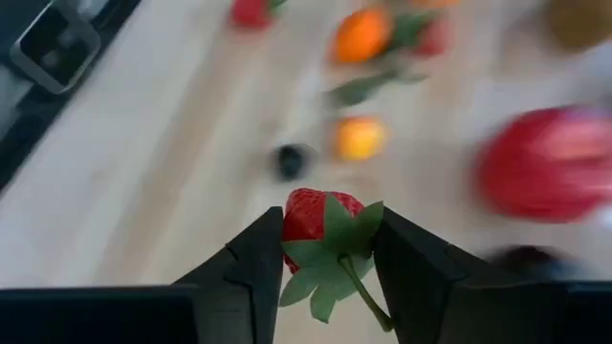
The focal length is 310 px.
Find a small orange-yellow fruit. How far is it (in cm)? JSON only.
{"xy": [361, 133], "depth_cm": 20.5}
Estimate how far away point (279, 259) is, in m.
0.091
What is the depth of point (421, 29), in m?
0.244
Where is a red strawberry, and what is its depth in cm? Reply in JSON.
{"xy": [304, 208], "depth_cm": 10.0}
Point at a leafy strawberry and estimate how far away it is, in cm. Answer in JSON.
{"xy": [330, 227], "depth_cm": 9.5}
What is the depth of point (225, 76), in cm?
23.0
